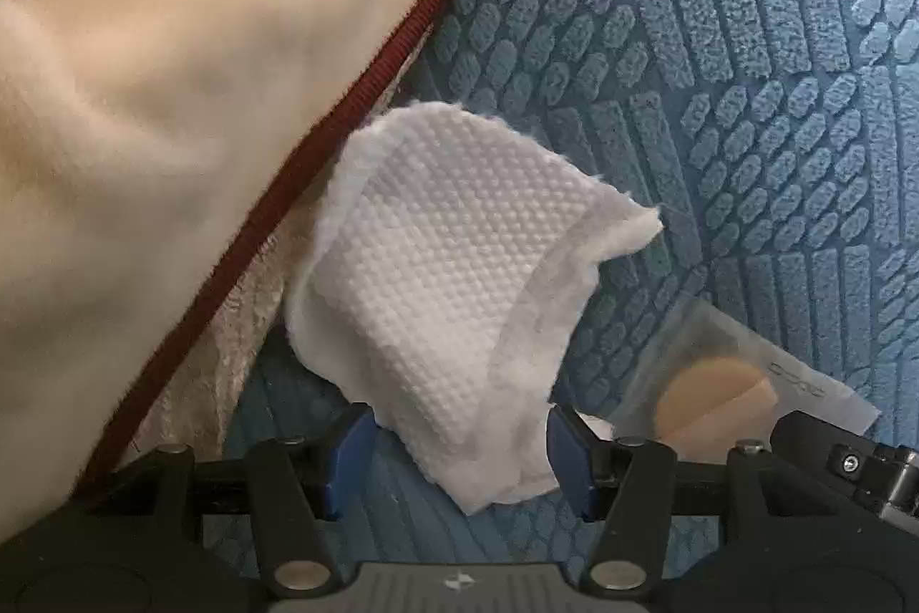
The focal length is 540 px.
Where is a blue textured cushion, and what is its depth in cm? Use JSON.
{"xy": [785, 92], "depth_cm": 11.2}
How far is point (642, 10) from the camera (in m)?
0.109
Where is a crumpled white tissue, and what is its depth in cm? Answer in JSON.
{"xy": [455, 300], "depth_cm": 14.0}
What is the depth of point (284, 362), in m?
0.149
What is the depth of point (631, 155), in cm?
13.6
